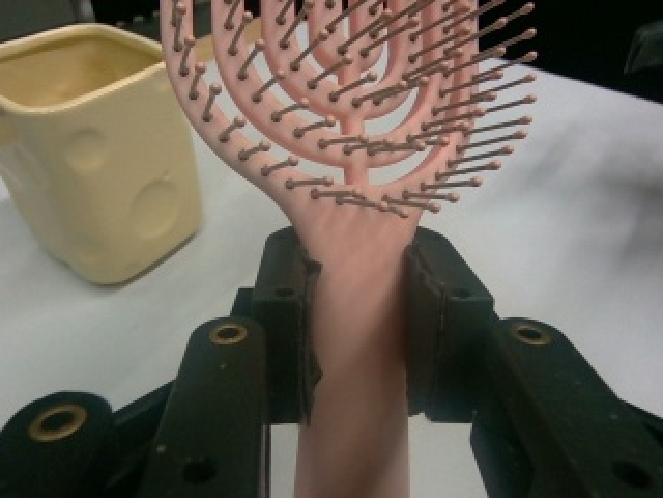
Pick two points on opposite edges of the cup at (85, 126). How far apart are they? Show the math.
Physical span: about 12.9 cm
Edge pixels: (39, 34), (153, 262)
Apparent span = sqrt((153 - 39)^2 + (262 - 34)^2) = 255 px
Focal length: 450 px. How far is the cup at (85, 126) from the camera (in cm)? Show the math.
Depth = focal length * physical span / apparent span = 450 * 12.9 / 255 = 22.8 cm
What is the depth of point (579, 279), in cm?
27.0
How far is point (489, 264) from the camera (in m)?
0.276
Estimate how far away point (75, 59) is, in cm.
24.2
